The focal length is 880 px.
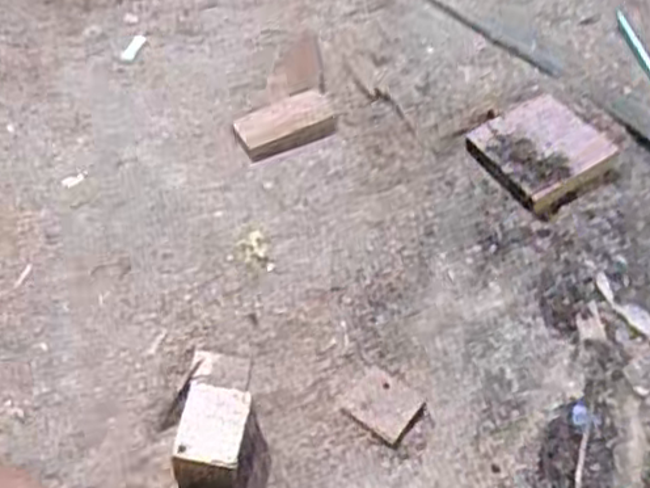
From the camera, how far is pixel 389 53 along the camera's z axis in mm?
761

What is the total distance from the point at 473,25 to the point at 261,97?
0.664ft

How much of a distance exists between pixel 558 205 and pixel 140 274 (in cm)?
30.3

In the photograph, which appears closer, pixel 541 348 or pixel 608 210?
pixel 541 348

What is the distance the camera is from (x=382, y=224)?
0.64 m

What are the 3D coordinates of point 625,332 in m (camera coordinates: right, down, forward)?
(0.192, 0.056, 0.567)

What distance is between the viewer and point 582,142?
66.6cm

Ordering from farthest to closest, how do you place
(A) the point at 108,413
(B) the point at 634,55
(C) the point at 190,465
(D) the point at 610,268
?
(B) the point at 634,55, (D) the point at 610,268, (A) the point at 108,413, (C) the point at 190,465

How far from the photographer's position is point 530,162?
652mm

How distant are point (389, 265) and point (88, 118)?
0.29 metres

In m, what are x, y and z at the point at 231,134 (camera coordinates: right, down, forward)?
(-0.073, -0.086, 0.690)

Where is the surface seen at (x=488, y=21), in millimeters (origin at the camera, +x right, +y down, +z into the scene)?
(144, -196, 783)

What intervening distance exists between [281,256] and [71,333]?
15.3 centimetres

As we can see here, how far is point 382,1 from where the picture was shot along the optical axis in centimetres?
82.9

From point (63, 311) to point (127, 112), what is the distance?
21.7 centimetres

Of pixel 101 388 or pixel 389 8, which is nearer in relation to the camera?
pixel 101 388

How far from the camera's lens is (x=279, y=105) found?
71.9 centimetres

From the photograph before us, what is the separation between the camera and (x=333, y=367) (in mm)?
559

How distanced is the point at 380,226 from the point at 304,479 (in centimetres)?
20.3

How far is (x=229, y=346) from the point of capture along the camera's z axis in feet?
1.84

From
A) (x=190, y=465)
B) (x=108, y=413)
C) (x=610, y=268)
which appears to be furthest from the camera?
(x=610, y=268)

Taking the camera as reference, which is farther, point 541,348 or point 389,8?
point 389,8

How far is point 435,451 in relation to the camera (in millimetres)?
520
